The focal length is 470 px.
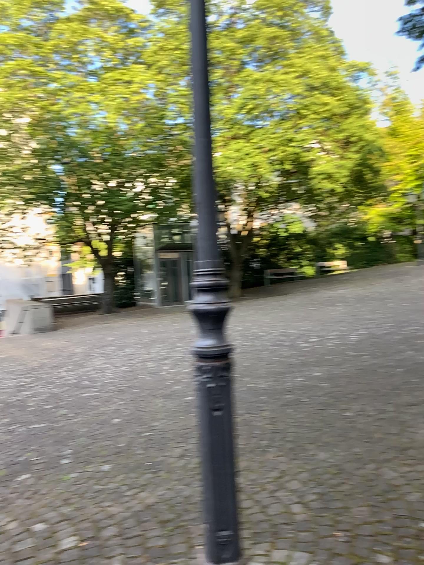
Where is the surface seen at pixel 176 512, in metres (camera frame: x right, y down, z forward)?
(-0.19, 1.32, 2.63)

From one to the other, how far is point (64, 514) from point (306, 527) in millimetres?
1451

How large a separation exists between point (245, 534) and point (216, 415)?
2.10 metres

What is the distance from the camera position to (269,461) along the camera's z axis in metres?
3.20

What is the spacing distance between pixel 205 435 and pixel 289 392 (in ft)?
3.74

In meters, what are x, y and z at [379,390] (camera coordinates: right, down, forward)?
(1.57, 1.07, 4.37)

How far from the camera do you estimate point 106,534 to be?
255 centimetres

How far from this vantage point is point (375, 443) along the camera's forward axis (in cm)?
330

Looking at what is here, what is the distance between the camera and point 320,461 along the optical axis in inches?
123

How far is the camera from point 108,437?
4.00 meters

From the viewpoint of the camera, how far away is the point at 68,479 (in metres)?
3.30

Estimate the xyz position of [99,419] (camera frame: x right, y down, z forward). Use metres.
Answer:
(-1.07, 1.37, 4.48)

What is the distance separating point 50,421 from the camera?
178 inches

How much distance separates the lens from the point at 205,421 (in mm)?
4234

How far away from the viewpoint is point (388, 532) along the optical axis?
7.38ft
